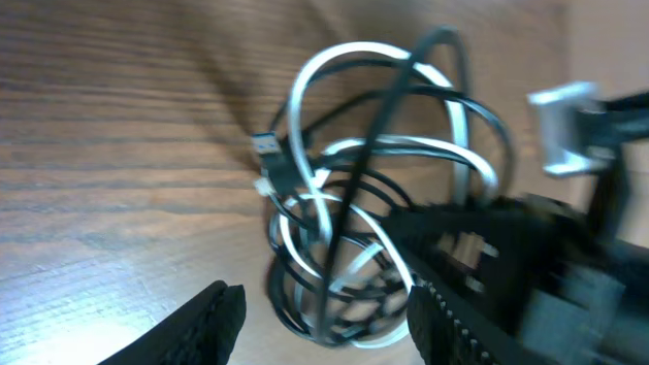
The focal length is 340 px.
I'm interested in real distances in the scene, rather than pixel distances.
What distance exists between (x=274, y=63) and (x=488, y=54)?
359mm

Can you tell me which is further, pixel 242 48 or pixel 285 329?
pixel 285 329

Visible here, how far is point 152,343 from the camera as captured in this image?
0.061 m

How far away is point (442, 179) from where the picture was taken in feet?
1.320

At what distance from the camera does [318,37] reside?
28.3 centimetres

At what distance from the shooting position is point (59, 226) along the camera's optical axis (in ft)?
0.582

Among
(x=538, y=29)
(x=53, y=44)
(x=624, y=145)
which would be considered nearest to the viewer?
(x=624, y=145)

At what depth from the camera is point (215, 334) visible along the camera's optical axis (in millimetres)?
65

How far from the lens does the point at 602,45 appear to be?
646 millimetres

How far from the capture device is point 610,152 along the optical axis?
13.9cm

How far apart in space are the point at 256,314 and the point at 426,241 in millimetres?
141

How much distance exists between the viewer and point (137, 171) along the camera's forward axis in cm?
20.0

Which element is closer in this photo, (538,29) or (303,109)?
(303,109)

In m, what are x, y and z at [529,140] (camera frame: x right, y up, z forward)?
(0.354, 0.072, 0.571)

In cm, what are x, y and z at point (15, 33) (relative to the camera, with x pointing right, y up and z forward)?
(-15.2, 7.4, 16.6)

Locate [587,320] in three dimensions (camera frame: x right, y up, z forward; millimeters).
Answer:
(102, -53, 127)

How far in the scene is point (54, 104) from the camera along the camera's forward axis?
0.175 meters

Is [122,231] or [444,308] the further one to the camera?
[122,231]

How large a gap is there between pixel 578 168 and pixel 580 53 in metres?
0.720

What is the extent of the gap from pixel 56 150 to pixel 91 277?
0.236ft

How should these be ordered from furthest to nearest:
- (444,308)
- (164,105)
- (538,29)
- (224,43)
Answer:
1. (538,29)
2. (224,43)
3. (164,105)
4. (444,308)

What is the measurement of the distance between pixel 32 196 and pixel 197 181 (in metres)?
0.083

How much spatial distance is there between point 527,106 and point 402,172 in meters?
0.355
